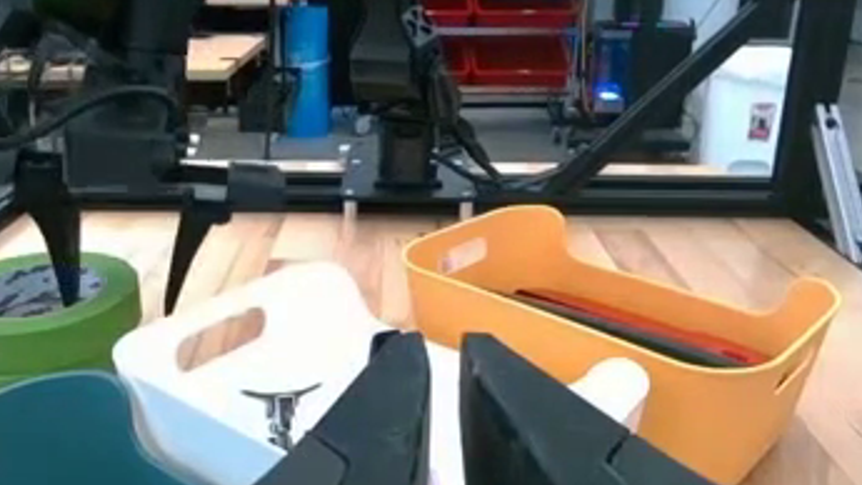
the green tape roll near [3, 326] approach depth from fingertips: 298mm
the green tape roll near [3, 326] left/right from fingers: 213mm to the left
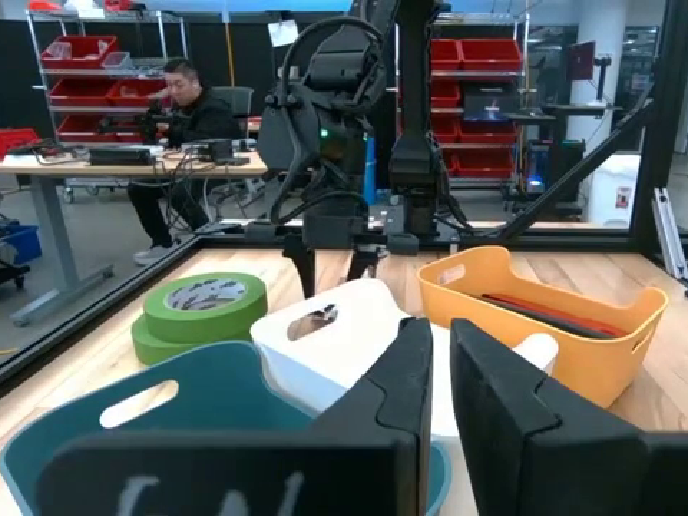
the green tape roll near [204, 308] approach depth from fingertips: 310mm
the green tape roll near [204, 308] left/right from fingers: 202mm to the left
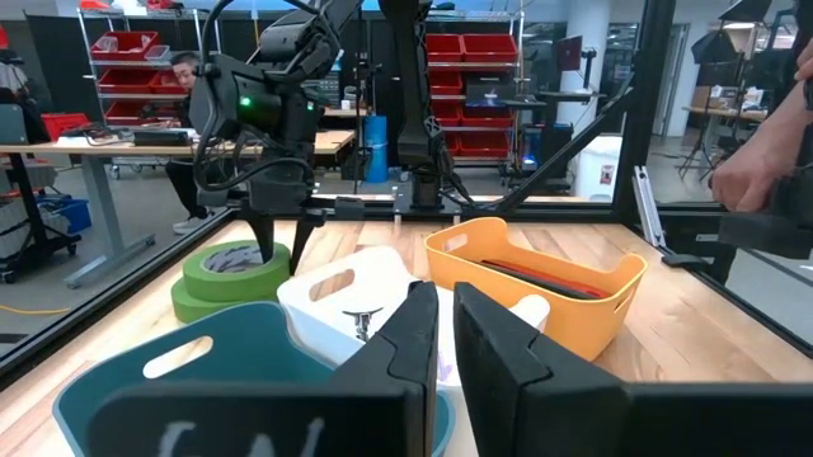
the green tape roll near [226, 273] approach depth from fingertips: 306mm
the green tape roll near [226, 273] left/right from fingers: 211mm to the left
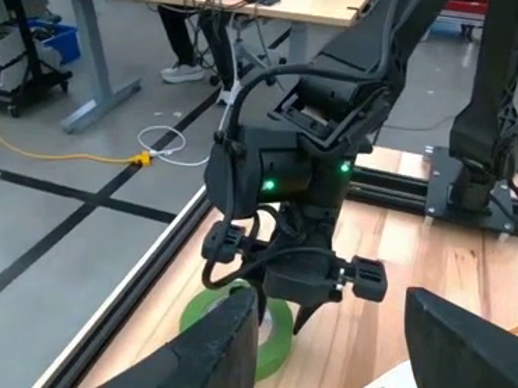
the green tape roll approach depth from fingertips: 320mm
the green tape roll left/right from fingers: 30mm to the left
